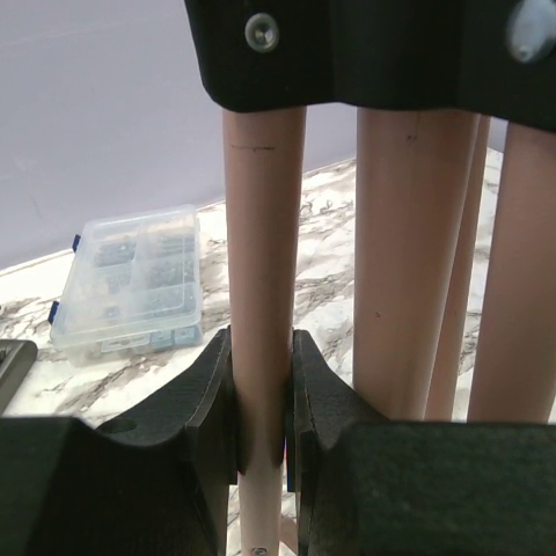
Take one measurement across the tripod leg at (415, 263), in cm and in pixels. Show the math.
Physical size ≈ 1.8 cm
Edge pixels: (355, 262), (450, 265)
Apparent size = √((450 - 355)² + (265 - 262)²) = 95 px
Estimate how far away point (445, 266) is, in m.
0.085
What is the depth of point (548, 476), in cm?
3.1
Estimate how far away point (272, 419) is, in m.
0.109
